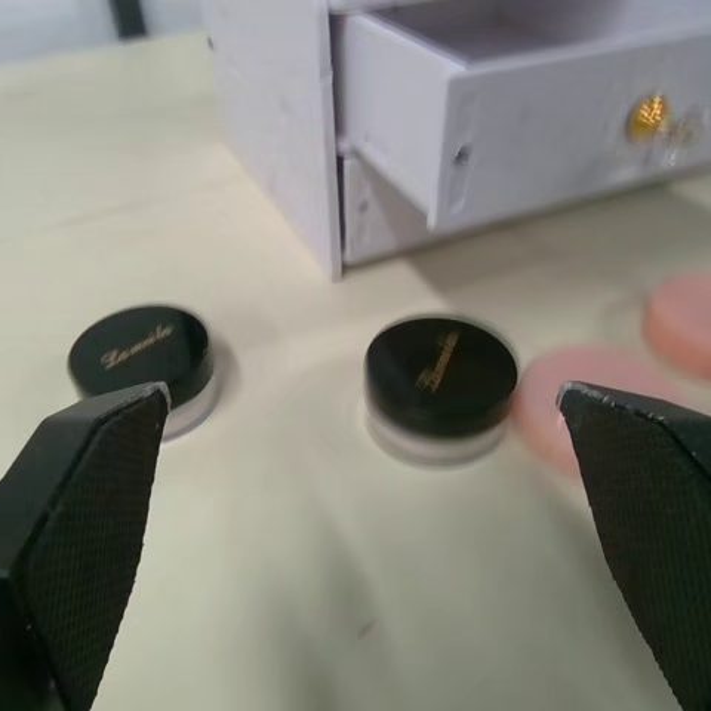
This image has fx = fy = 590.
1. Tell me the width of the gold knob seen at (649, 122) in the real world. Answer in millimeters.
14 mm.
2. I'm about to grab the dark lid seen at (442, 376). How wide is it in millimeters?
51 mm.
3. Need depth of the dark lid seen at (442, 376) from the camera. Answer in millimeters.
195 mm.
